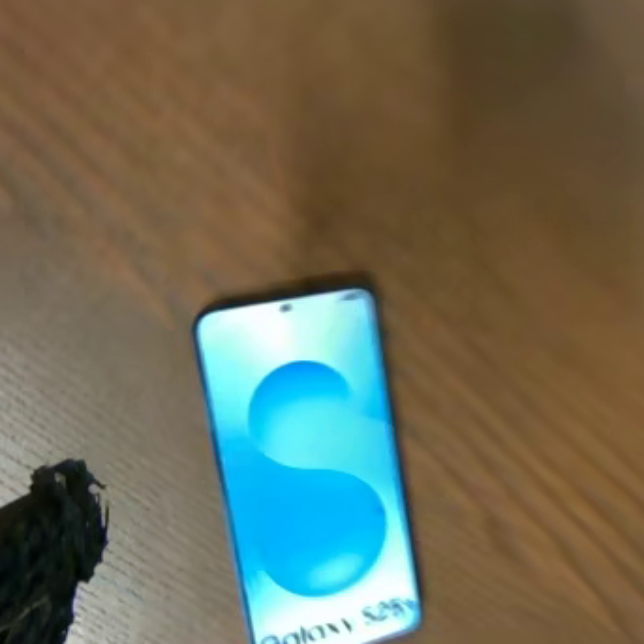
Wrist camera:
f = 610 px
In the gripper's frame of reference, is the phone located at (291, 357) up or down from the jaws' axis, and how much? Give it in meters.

Down: 0.057 meters.

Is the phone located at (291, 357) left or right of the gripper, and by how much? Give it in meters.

Left: 0.040 meters.

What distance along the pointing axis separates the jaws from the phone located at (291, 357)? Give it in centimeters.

Approx. 14.7 centimeters.

